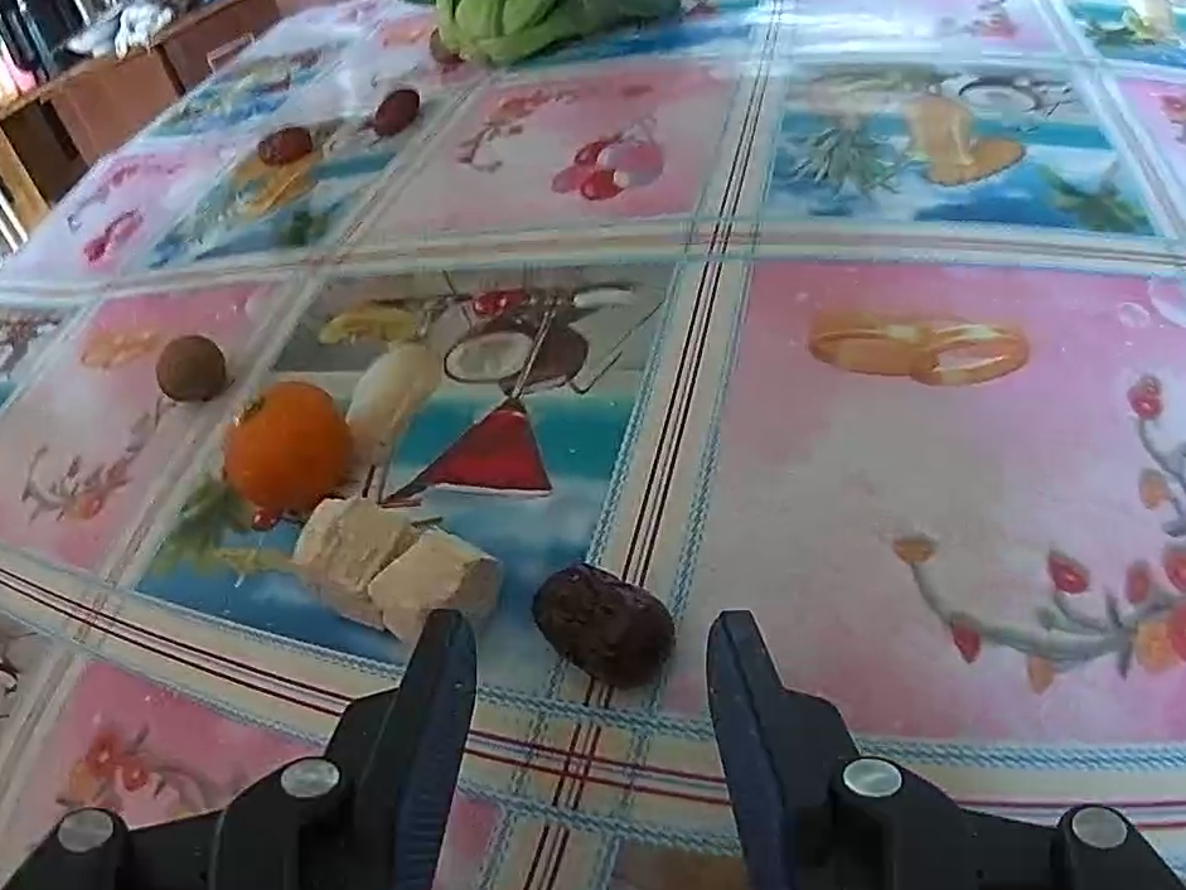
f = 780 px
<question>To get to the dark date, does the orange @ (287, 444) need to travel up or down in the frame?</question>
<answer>down</answer>
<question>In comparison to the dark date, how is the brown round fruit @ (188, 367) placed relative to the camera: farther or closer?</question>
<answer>farther</answer>
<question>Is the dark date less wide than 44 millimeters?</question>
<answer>yes</answer>
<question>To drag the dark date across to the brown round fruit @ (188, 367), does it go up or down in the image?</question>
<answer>up</answer>
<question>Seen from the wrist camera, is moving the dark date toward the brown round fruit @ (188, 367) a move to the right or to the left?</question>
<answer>left</answer>
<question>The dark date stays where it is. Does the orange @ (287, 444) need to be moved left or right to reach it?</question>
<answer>right</answer>
